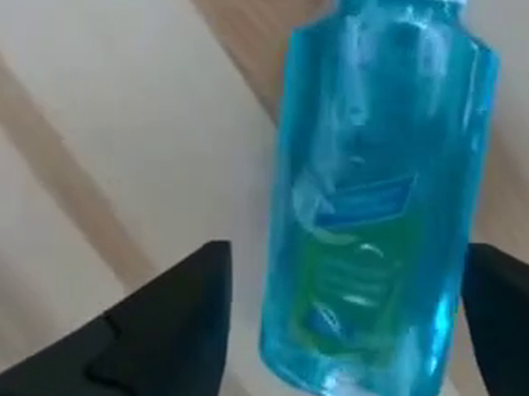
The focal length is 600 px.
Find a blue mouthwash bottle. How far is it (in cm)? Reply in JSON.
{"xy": [391, 72], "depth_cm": 9.2}
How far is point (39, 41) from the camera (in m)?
0.108
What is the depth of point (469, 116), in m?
0.095
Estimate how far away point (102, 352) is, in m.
0.065
